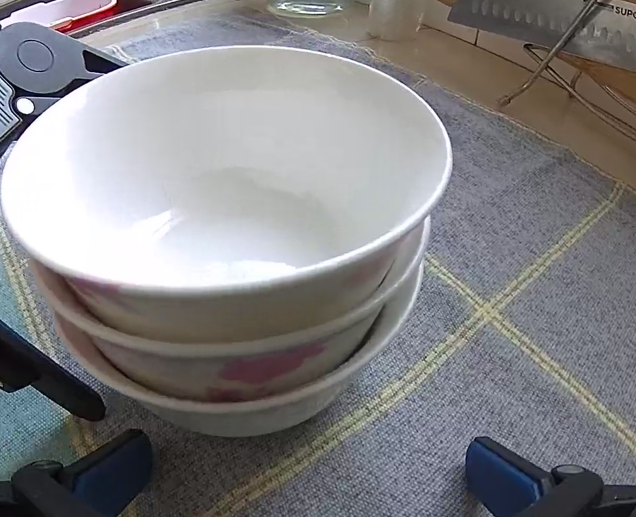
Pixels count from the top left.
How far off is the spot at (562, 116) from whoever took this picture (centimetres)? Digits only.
33
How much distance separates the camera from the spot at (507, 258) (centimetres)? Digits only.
22
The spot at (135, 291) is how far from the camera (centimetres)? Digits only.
8
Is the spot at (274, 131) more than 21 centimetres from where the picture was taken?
No.
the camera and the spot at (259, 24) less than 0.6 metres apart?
Yes.
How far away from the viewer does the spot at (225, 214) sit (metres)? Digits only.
0.15
